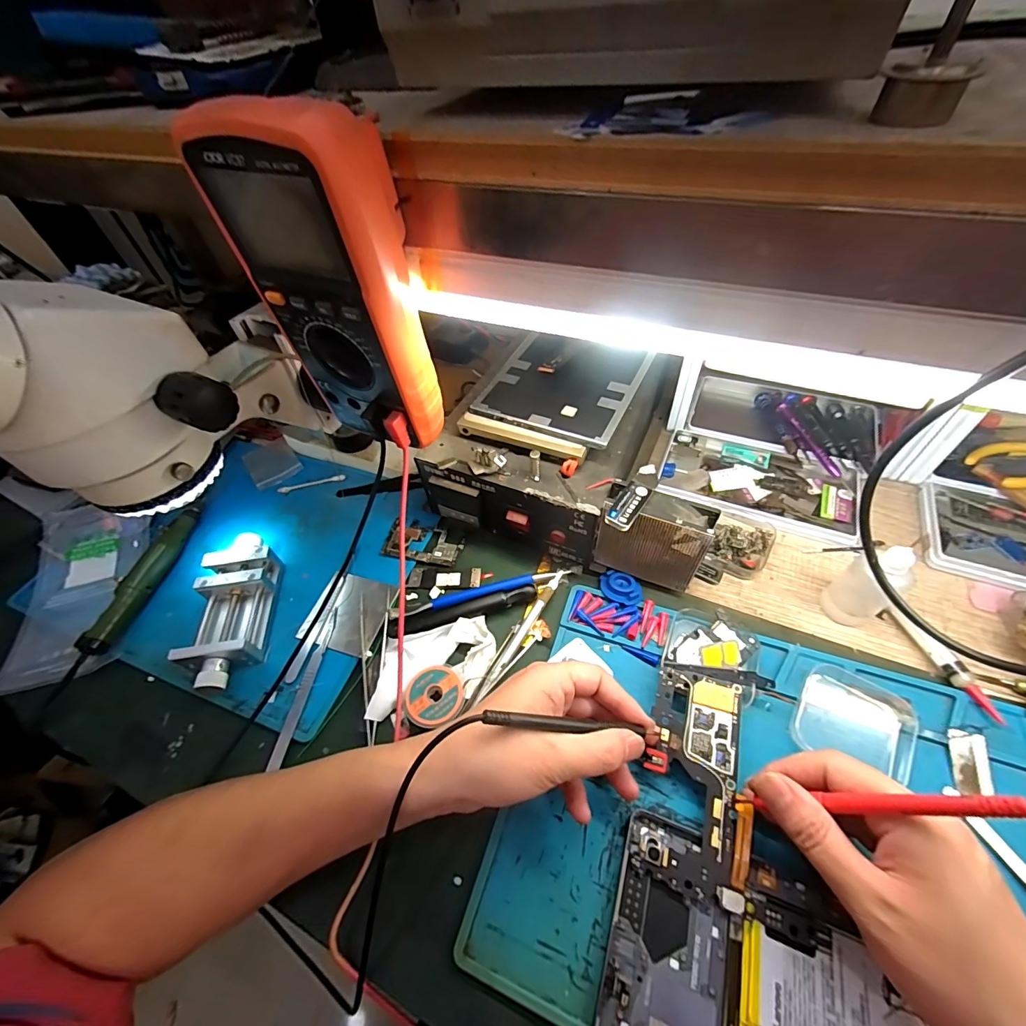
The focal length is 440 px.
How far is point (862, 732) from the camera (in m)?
0.286
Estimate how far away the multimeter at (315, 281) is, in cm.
24.4
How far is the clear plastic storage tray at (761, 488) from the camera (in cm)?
43.3
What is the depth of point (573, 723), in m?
0.259
